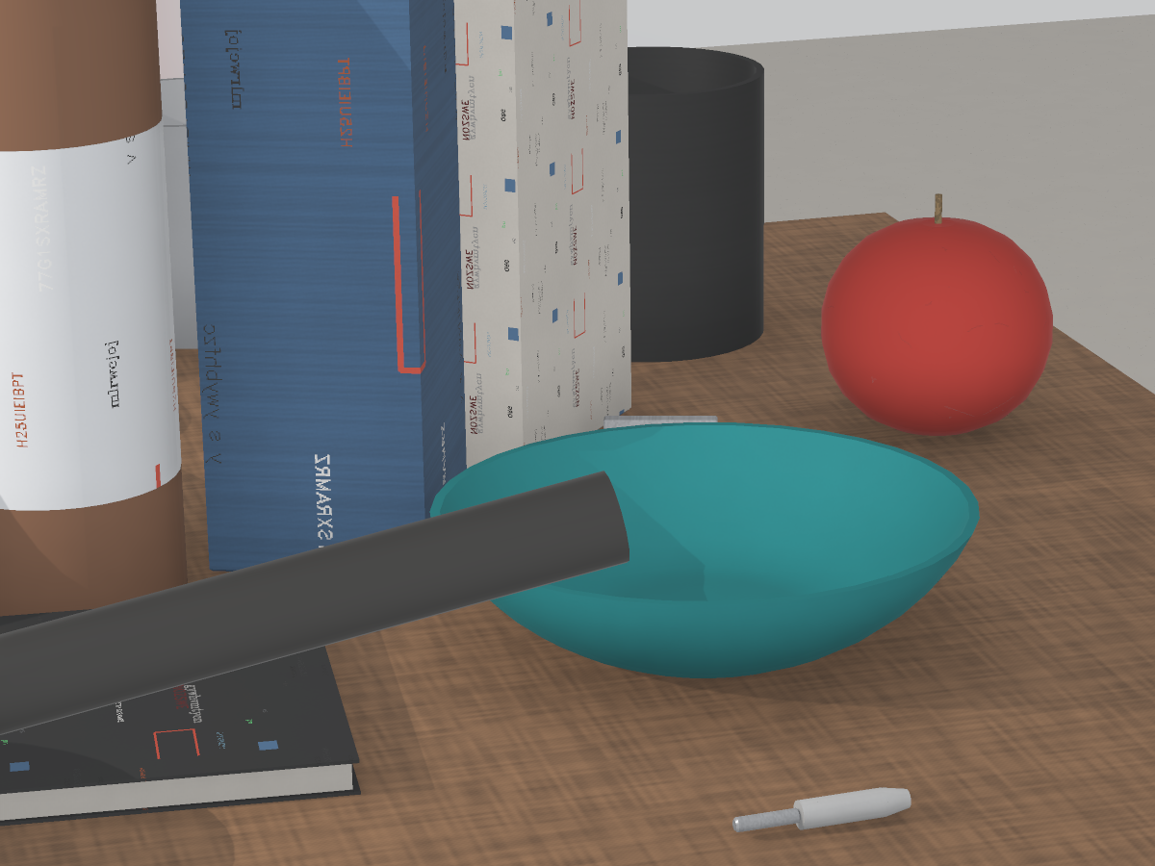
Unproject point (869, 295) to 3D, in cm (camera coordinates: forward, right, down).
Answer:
(117.6, 10.0, -4.7)

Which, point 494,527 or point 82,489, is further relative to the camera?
point 82,489

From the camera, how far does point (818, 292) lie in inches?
54.55

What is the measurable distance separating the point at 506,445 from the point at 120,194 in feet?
0.684

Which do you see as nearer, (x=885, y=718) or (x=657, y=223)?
(x=885, y=718)

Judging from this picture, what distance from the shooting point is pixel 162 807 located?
2.999ft

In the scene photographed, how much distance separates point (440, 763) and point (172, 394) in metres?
0.171

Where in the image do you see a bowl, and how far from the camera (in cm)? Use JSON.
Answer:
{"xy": [735, 543], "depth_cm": 107.8}

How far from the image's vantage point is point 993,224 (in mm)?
4741

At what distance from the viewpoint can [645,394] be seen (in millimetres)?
1258

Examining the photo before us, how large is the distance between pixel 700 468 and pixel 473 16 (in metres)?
0.169

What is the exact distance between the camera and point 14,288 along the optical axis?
1.004 metres

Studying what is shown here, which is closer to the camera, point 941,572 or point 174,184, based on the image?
point 941,572

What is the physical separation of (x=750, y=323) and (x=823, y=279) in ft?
0.320

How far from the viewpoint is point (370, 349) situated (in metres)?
1.057

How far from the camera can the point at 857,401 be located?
1196 mm

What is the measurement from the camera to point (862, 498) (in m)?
1.069

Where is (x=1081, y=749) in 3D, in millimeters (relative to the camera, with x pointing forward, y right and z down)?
(944, 139, 87)
